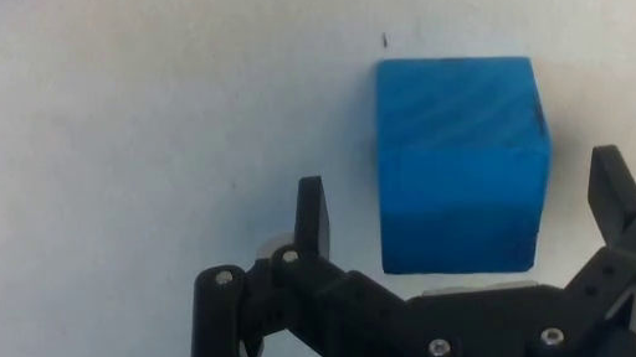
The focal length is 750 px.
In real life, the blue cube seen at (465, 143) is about 68 millimeters long.
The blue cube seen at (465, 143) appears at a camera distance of 212 millimeters.
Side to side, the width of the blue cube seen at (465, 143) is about 48 millimeters.
